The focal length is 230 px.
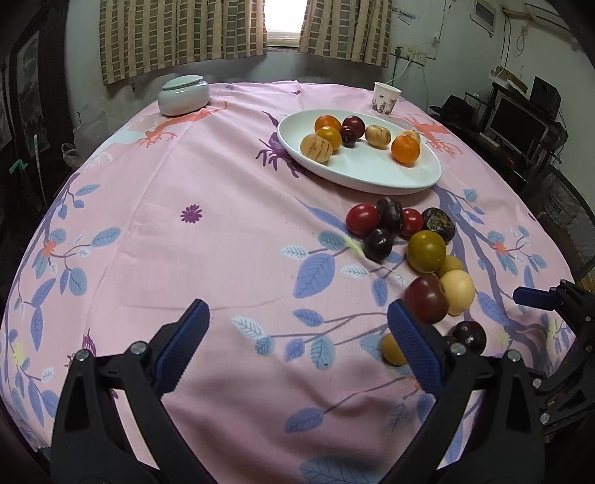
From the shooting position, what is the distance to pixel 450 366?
58 millimetres

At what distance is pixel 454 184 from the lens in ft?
1.001

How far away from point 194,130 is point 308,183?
0.883ft

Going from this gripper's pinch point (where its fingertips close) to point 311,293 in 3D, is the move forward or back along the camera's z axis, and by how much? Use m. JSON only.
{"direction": "forward", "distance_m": 0.043}

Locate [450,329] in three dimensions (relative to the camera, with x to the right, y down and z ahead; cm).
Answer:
(13.1, 7.9, 15.1)

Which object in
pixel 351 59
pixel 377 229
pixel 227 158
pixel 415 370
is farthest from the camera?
pixel 351 59

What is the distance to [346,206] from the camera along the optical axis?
9.74 inches

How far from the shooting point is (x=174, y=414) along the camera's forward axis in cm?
9.8

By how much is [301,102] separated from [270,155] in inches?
12.38

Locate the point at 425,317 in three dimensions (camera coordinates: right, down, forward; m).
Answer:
(0.090, 0.057, 0.135)

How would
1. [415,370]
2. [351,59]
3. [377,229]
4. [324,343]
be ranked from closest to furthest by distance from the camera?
[415,370], [324,343], [377,229], [351,59]

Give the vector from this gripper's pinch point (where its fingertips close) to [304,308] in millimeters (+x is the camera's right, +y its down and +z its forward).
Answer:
(5, 19, 34)

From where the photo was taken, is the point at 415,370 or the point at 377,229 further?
the point at 377,229

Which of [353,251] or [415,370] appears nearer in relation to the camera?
[415,370]

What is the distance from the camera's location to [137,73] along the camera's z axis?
0.705 meters

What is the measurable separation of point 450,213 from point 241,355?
0.297 metres

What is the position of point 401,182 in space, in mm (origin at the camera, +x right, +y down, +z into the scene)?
(142, -73, 283)

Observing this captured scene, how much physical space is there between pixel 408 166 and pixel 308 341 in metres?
0.302

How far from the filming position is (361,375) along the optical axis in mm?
130

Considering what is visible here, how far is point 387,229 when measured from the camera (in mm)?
196

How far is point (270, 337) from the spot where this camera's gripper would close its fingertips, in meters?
0.043

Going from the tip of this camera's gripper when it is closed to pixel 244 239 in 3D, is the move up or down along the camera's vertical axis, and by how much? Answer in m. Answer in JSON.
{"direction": "up", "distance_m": 0.032}

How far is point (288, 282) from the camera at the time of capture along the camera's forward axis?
17.9 cm

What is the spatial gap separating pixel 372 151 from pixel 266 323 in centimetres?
30.6

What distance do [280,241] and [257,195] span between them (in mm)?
70

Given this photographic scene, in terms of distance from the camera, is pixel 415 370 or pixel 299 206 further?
pixel 299 206

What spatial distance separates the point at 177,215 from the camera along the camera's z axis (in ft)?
0.724
